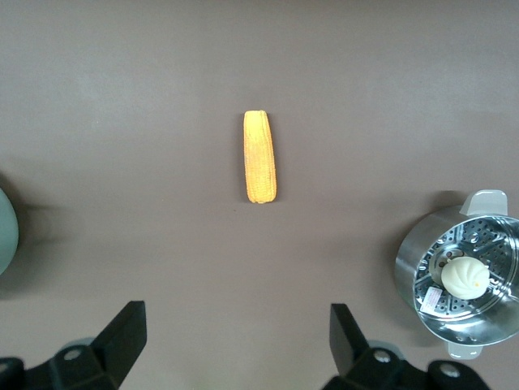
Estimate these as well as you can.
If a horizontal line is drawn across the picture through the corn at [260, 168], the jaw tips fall below it.
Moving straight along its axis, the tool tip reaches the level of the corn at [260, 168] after 14 in.
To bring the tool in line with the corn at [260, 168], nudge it right.
